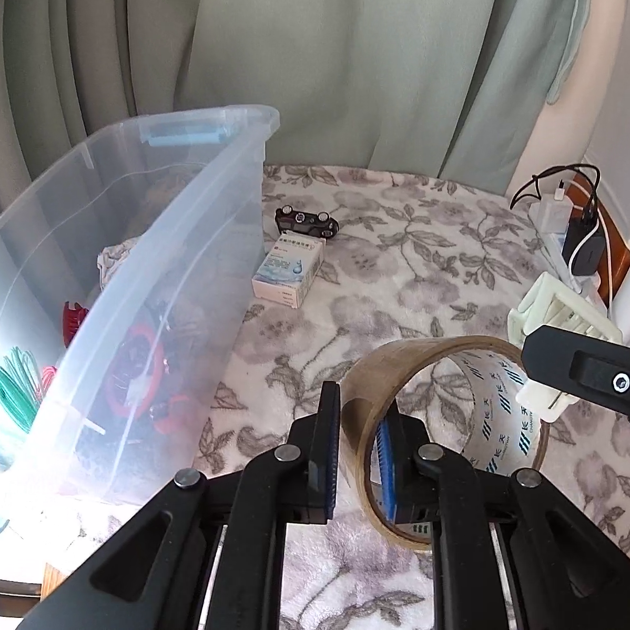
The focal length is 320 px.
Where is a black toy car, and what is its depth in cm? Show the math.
Pixel: (305, 220)
Edges: (274, 218), (339, 226)
Span in pixels = sqrt((339 - 274)^2 + (226 - 218)^2) = 65 px
Physical span: about 7.3 cm
Distance = focal length * physical span / span in pixels = 320 * 7.3 / 65 = 35.9 cm
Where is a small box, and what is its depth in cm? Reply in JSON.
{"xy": [288, 273], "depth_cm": 29.0}
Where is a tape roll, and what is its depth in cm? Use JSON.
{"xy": [459, 419], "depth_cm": 23.9}
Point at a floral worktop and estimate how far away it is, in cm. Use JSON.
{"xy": [459, 240], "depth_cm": 38.4}
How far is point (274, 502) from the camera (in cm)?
6.1
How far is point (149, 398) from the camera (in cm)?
13.5
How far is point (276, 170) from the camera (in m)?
0.44
